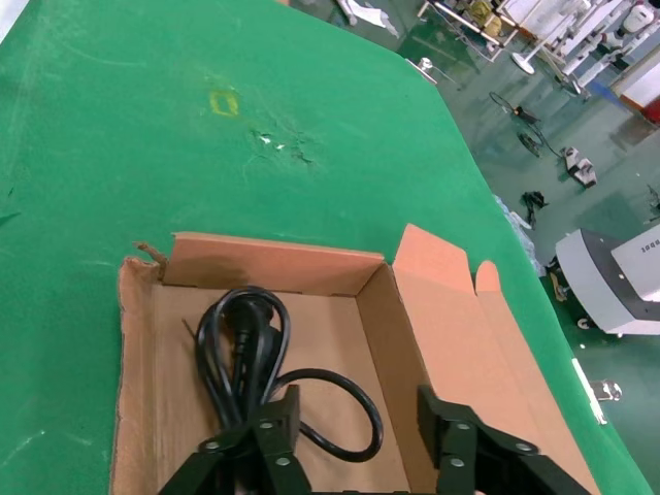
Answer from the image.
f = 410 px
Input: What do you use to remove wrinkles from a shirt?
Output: An iron
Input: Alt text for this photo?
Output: A black gripper reaches into an open cardboard box holding a coiled black cable on a green table.
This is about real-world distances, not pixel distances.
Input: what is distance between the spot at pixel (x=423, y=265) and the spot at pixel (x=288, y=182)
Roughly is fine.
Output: It's about 165 mm.
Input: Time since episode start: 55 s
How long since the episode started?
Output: It has been 55 s since the episode started.
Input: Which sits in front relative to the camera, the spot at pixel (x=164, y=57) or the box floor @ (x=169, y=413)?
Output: The box floor @ (x=169, y=413) is the nearer one.
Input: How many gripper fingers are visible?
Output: There are two gripper fingers visible.
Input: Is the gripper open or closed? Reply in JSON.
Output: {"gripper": "open"}
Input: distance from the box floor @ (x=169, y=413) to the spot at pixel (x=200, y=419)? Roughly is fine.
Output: ~20 mm
